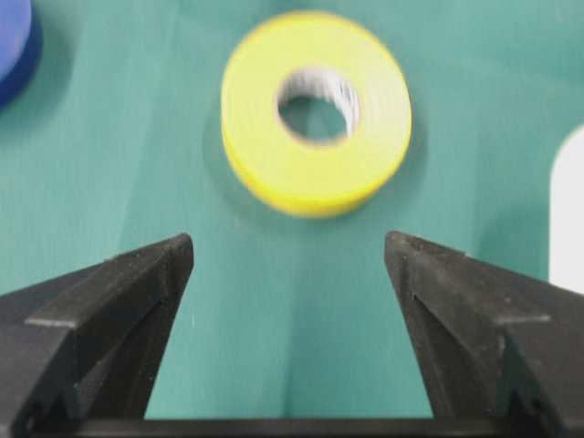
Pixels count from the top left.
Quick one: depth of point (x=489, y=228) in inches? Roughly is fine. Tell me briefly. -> Approximately 10 inches.
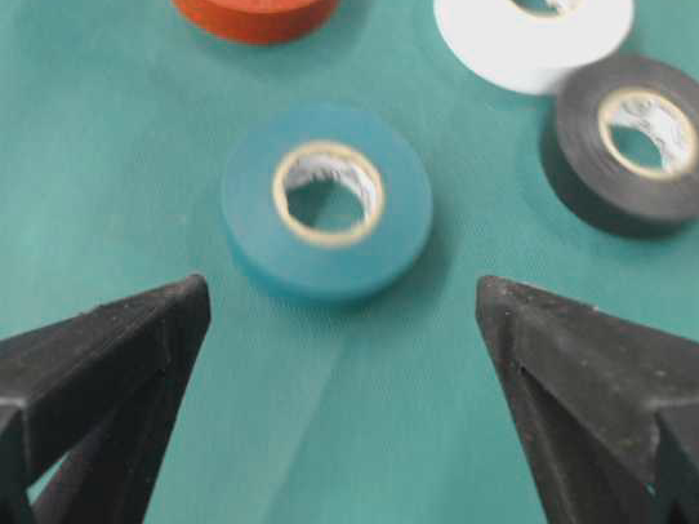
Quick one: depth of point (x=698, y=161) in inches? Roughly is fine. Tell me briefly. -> Approximately 12 inches.
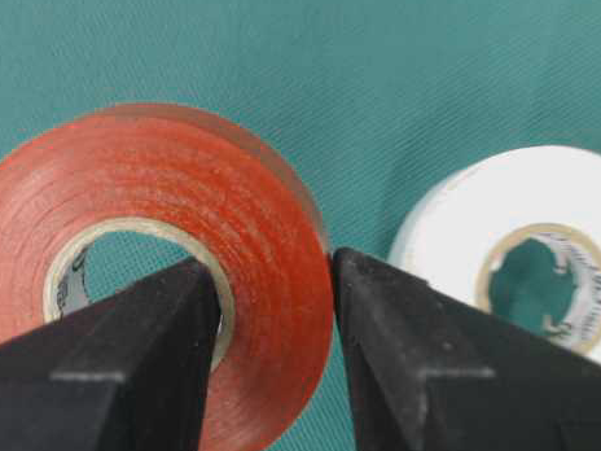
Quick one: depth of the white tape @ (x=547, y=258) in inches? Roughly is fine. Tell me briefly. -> Approximately 9 inches.
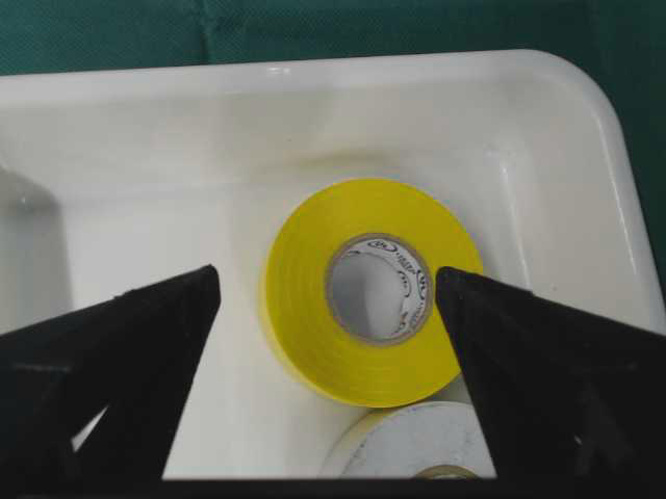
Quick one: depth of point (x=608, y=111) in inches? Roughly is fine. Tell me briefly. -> Approximately 9 inches.
